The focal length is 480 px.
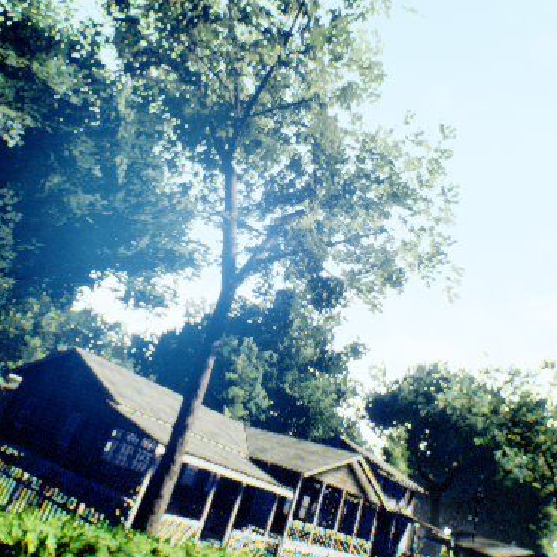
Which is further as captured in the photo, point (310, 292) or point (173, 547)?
point (310, 292)

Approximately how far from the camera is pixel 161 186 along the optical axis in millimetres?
51007

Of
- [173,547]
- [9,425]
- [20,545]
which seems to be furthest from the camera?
[9,425]

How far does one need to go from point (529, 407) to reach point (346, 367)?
1206 inches

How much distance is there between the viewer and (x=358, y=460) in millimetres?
32690

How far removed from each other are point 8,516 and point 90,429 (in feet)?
62.7

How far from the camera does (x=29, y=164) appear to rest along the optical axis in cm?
4894

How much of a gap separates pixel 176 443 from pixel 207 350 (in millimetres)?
2675

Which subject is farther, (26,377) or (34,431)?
(26,377)

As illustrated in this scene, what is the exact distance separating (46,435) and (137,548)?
21.1 meters

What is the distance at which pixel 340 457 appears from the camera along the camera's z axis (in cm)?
3086

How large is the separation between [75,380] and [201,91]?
59.5 ft

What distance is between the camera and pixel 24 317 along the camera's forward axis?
75.2 metres

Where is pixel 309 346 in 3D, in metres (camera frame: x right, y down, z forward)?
(4.62, 9.43, 69.27)

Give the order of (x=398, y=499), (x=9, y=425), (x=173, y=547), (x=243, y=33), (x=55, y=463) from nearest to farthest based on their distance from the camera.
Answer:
(x=173, y=547)
(x=243, y=33)
(x=55, y=463)
(x=9, y=425)
(x=398, y=499)

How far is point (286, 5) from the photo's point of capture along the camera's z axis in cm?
1261

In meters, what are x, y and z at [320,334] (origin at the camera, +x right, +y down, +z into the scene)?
(6.87, 8.41, 74.99)

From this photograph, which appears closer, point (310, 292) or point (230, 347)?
point (310, 292)

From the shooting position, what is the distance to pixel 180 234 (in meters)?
56.5

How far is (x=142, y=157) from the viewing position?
171 ft

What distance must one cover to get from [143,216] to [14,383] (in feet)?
142

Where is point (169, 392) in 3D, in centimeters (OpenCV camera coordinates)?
(-707, 734, 3275)

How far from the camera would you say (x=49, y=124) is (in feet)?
144
